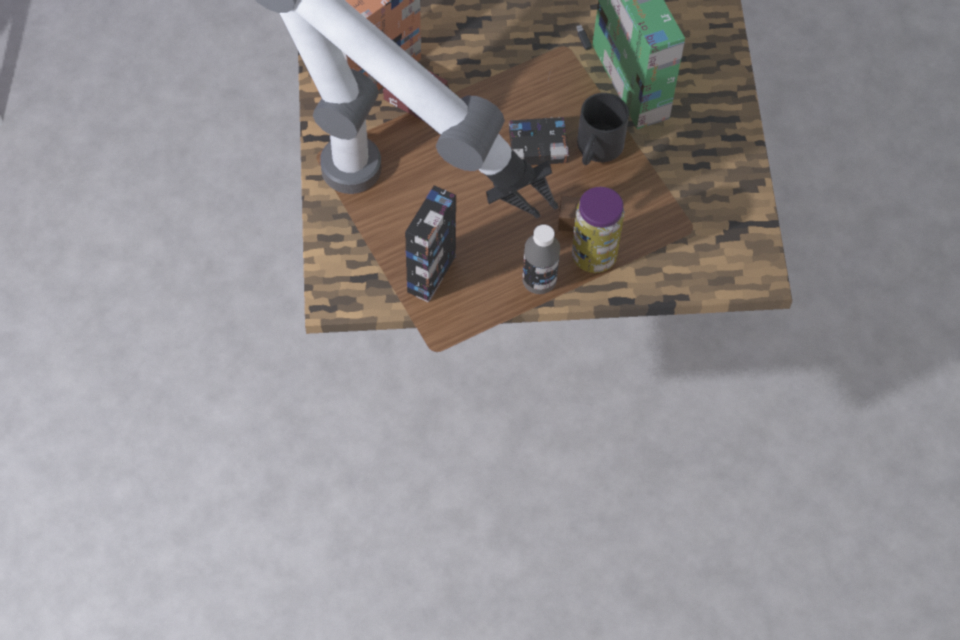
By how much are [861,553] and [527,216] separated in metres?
1.109

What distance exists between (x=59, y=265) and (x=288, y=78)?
0.668 meters

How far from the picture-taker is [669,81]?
288.1cm

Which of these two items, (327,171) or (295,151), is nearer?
(327,171)

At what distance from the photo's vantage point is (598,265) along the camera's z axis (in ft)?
9.230

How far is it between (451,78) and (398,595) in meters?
1.040

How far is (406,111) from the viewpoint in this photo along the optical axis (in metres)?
2.977

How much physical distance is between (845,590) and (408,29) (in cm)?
140.3

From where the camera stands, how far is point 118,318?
3.732 meters

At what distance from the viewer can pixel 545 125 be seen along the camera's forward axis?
2937 mm

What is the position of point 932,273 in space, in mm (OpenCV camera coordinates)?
(960, -99, 3820)

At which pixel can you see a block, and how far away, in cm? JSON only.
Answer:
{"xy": [568, 213], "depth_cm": 284.3}

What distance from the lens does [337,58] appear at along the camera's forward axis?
2.660 m

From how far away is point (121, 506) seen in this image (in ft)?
11.596

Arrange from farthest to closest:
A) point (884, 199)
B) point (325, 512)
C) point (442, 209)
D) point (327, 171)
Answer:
point (884, 199) > point (325, 512) > point (327, 171) > point (442, 209)

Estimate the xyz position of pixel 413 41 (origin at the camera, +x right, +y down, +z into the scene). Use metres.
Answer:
(-0.110, -0.459, 2.970)

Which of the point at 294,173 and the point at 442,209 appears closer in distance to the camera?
the point at 442,209

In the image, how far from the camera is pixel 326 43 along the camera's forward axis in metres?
2.627
